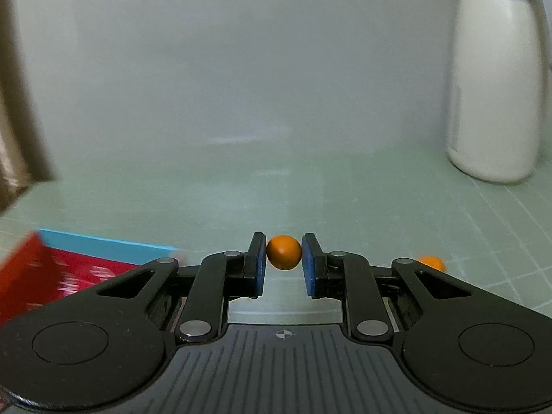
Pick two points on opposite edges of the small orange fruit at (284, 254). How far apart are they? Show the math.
True size ~ 1.6 cm
Edges: (284, 235), (284, 270)
Size in pixels = 270 - 235 = 35 px
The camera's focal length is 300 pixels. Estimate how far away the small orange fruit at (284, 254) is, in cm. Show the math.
Depth = focal length * true size / size in pixels = 300 * 1.6 / 35 = 13.7 cm
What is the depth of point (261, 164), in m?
0.397
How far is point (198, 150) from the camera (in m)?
0.450
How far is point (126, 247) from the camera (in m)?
0.191
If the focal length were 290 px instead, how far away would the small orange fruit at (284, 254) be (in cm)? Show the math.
Depth = focal length * true size / size in pixels = 290 * 1.6 / 35 = 13.3 cm
